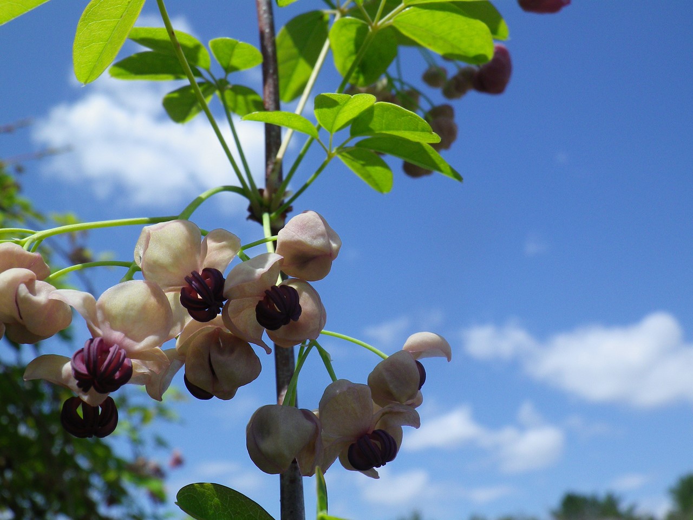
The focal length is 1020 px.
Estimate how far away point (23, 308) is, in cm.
29.2
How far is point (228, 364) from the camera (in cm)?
29.6
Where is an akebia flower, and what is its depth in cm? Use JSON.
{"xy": [187, 265], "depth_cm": 29.7}
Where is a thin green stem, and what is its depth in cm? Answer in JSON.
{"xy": [85, 266], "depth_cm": 31.9}
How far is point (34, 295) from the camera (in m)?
0.295
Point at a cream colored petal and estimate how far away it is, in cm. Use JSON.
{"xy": [135, 317], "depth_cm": 29.0}
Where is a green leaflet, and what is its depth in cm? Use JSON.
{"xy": [411, 153], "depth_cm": 37.1}
